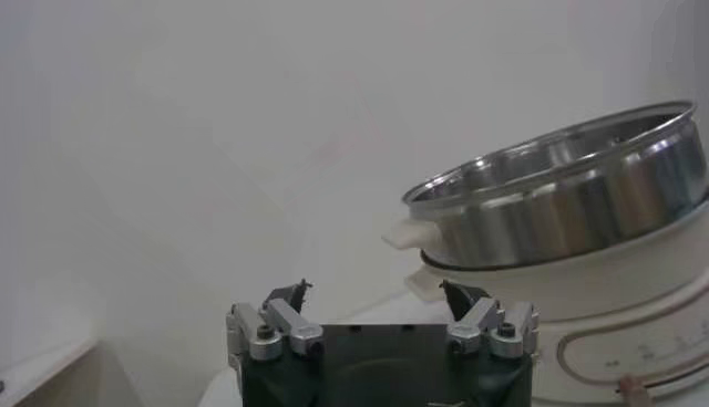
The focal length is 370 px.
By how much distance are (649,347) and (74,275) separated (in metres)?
0.841

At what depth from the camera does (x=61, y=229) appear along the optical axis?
0.655 m

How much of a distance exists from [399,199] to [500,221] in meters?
0.439

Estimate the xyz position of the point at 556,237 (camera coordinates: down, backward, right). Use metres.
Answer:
(0.022, -0.284, 0.158)

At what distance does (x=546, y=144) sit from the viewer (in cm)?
51.7

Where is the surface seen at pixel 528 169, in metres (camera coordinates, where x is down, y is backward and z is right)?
(-0.058, -0.528, 0.253)

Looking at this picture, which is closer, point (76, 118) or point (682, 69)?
point (76, 118)

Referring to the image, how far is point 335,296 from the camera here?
739 millimetres

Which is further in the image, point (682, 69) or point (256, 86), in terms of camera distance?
point (682, 69)

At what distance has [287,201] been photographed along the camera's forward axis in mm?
707

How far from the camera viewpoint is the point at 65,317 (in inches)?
26.49

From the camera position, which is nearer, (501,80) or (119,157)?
(119,157)

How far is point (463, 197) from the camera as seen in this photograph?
12.45 inches

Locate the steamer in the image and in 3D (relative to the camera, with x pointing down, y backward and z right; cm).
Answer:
(577, 209), at (0.0, -27.6, 16.9)

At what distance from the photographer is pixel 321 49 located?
2.253ft

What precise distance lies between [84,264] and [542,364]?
749 mm

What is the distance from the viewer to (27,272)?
655 millimetres

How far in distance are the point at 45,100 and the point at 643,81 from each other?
47.05 inches
